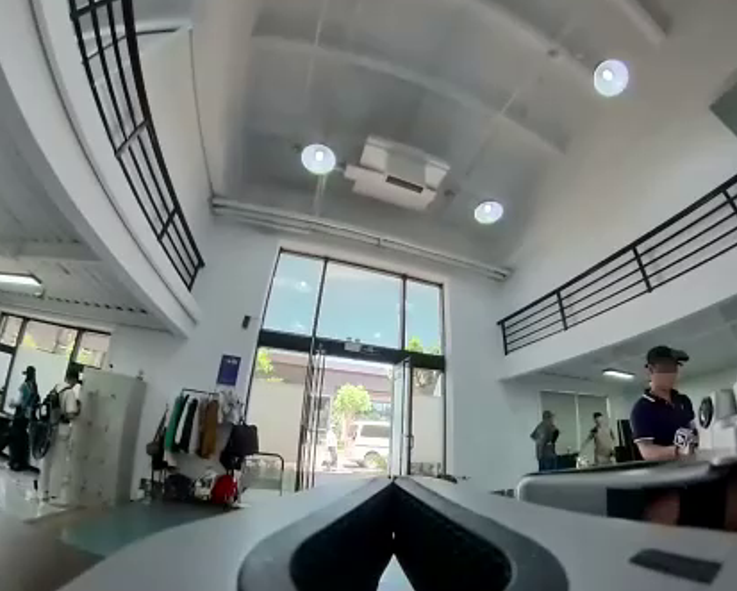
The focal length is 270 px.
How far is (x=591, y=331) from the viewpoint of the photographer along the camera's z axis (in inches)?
127.53

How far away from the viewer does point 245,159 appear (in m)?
5.050

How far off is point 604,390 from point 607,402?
464 millimetres

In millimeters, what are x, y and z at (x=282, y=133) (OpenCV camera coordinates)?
(-1558, -2978, 4653)

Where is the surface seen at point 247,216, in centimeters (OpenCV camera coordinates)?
(-221.5, -148.4, 484.4)

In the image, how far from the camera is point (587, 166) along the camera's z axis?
3.955m

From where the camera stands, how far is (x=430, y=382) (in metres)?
4.860

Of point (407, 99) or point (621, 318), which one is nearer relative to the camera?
point (621, 318)

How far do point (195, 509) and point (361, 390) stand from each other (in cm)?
308.7

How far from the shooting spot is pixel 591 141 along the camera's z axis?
12.772 feet

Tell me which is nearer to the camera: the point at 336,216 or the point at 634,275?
the point at 634,275

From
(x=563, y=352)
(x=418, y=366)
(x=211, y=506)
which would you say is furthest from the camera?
(x=418, y=366)

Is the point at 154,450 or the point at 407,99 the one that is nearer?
the point at 154,450

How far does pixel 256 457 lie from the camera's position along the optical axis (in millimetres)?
3295

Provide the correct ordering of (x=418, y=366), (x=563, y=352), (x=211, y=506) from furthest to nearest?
(x=418, y=366) > (x=563, y=352) > (x=211, y=506)

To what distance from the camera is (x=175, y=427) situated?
9.085ft

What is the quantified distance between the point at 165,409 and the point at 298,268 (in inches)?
131.49

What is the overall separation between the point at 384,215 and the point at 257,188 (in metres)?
2.675

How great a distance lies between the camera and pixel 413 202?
5.002 meters

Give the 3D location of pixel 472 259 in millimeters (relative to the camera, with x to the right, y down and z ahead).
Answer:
(2240, -831, 5716)

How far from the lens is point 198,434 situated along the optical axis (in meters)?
2.858

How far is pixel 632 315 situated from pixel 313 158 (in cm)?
508.0

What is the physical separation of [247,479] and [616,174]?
7399mm
